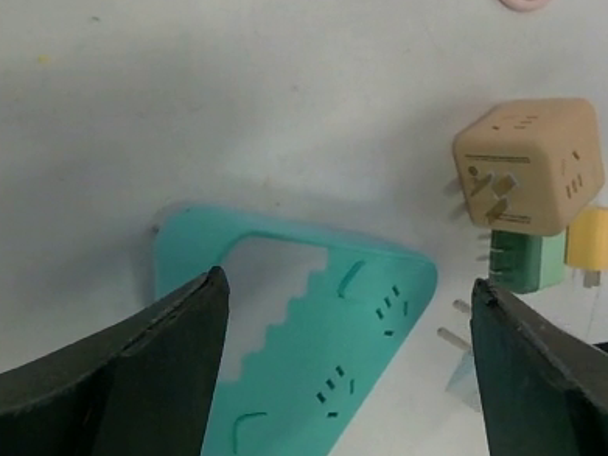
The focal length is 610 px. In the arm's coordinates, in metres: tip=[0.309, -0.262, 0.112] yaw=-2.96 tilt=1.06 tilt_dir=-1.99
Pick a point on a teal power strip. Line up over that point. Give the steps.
Teal power strip: pixel (279, 416)
Where the gripper would land: (235, 265)
Error right in the image ≈ 0.025 m
Error up in the image ≈ -0.058 m
Image right, in the arm's axes = (cos(yaw), sin(yaw)) = (cos(-2.96), sin(-2.96)) = (-0.984, -0.181)
Image up, in the arm's axes = (-sin(yaw), cos(yaw)) = (0.181, -0.984)
Move = error right × image right + error up × image up = 0.025 × (-0.984, -0.181) + (-0.058) × (0.181, -0.984) = (-0.035, 0.053) m
Target = tip + move = (0.309, -0.262) + (-0.035, 0.053) = (0.274, -0.209) m
Distance to move = √((-0.035)² + 0.053²) = 0.064 m
Lined up before the move (within 0.02 m)? 0.064 ≥ 0.02, so no
